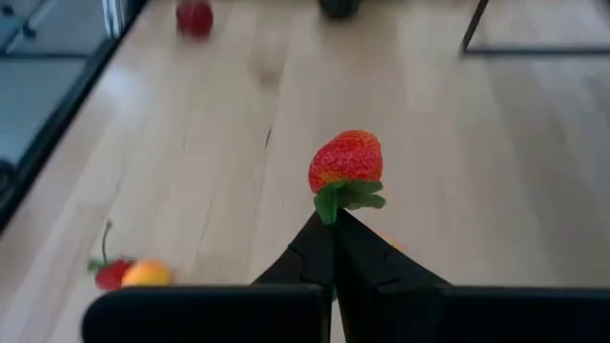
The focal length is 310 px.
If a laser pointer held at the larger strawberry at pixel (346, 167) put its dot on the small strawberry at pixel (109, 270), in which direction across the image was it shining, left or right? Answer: left
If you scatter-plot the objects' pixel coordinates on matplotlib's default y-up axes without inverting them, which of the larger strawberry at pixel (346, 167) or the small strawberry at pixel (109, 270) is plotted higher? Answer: the small strawberry
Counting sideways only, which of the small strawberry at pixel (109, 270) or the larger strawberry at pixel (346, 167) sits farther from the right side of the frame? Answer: the small strawberry
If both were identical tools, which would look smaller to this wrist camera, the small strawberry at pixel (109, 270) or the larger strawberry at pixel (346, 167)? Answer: the small strawberry
